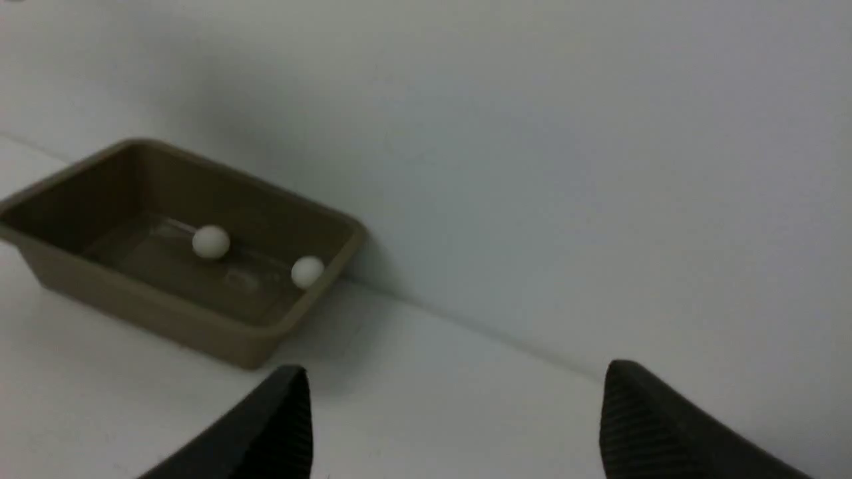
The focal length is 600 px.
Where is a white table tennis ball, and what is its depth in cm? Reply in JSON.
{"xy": [303, 273], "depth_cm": 66.5}
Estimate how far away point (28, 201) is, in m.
0.591
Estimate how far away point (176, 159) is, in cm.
70.5
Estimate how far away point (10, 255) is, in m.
0.629
